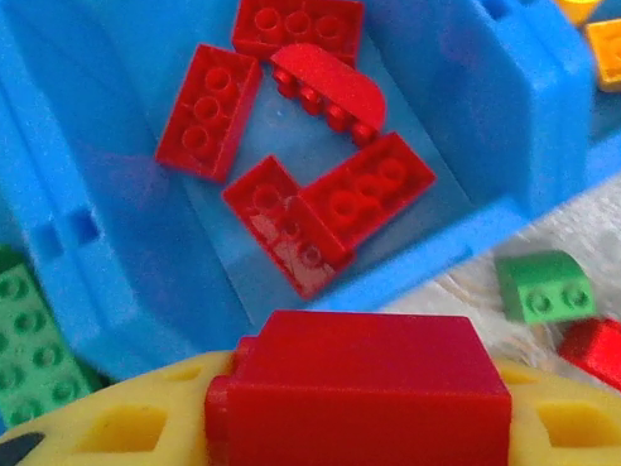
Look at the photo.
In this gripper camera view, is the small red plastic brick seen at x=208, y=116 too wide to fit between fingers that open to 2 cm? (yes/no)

yes

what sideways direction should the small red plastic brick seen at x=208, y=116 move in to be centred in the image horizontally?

right

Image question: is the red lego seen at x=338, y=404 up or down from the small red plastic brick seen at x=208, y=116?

down

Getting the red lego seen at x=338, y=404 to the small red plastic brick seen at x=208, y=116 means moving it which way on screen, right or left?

left

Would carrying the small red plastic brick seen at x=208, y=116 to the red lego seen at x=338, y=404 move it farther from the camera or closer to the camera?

closer

